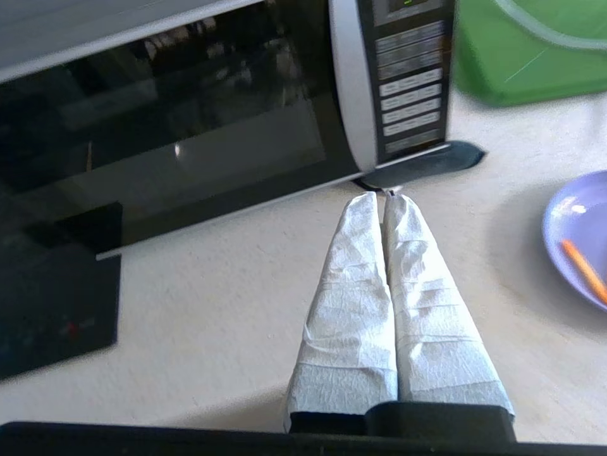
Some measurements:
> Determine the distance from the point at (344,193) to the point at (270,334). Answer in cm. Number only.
20.8
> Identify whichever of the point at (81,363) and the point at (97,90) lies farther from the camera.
point at (81,363)
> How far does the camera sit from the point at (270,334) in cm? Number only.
46.7
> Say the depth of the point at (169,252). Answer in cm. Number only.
56.1
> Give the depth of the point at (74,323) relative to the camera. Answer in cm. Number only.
53.5
